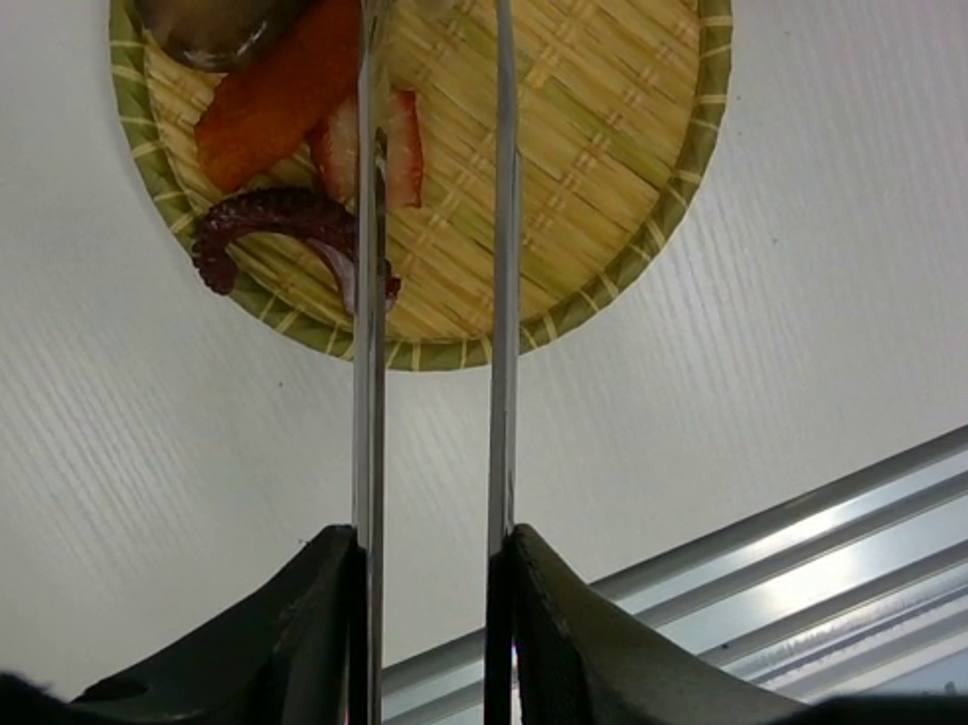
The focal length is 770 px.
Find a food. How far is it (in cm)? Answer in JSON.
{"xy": [265, 107], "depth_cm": 21.0}
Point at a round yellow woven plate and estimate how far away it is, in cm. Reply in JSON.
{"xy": [621, 46], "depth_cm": 22.9}
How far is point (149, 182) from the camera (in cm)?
22.4
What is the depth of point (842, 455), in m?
0.291
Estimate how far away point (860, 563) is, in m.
0.306
